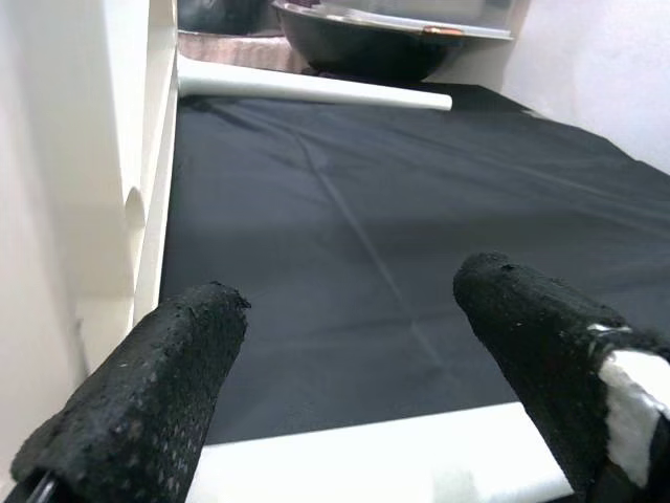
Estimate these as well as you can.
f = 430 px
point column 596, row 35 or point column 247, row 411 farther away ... Point column 596, row 35.
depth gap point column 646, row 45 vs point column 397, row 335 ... 30.5 centimeters.
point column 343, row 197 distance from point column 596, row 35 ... 49.8 centimeters.
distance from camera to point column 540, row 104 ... 69.0 centimeters.
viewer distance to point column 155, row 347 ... 6.7 centimeters.
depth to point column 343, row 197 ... 35.1 centimeters.
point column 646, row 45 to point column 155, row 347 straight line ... 67.8 centimeters.
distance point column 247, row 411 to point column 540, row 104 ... 69.9 centimeters.
